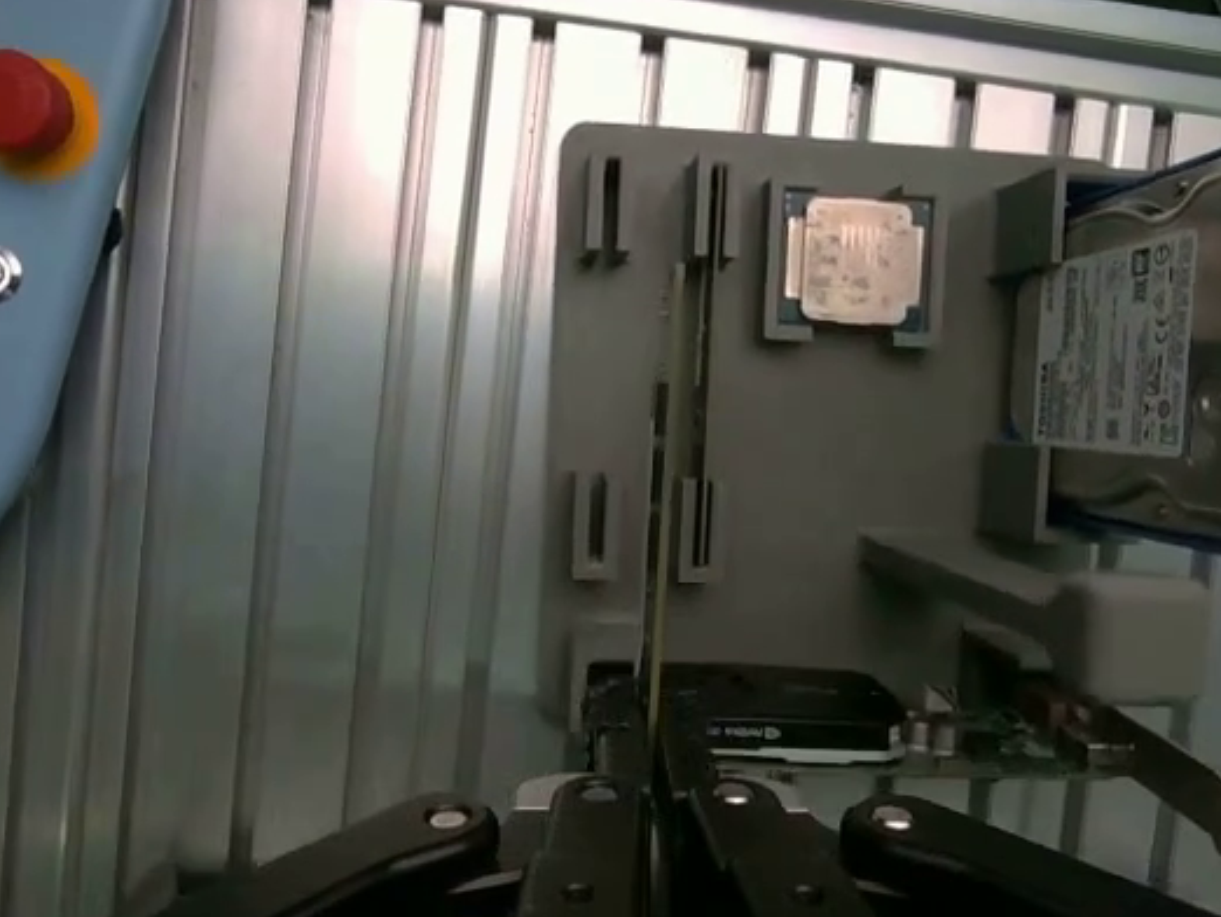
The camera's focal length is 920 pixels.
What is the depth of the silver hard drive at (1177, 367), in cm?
25.8
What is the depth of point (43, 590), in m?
0.323
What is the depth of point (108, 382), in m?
0.322
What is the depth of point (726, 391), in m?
0.330
